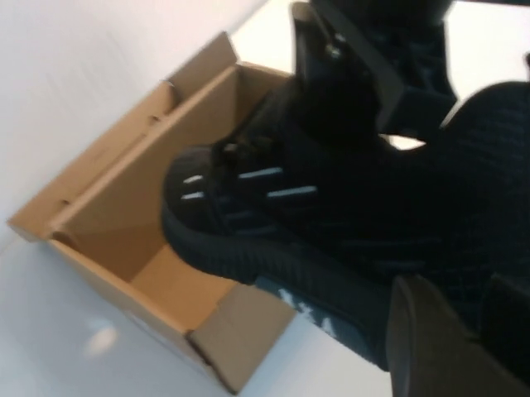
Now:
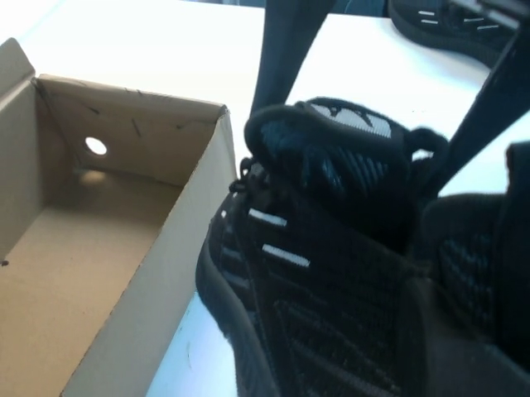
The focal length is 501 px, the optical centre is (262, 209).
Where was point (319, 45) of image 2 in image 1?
[521, 36]
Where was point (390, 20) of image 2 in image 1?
out of view
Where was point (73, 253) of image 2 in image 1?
hidden
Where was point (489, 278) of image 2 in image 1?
on the gripper
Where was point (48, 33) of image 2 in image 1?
[269, 17]
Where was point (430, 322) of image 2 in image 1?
on the gripper
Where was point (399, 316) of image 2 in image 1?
on the gripper
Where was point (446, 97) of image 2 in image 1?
out of view
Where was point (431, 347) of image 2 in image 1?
on the gripper
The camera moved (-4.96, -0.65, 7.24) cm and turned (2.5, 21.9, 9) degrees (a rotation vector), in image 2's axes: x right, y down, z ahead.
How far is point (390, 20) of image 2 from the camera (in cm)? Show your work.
Match in image 1: out of view, so can't triangulate
Depth ≈ 76.4 cm
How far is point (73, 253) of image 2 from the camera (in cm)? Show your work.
Match in image 1: hidden, so can't triangulate
Depth ≈ 52.2 cm
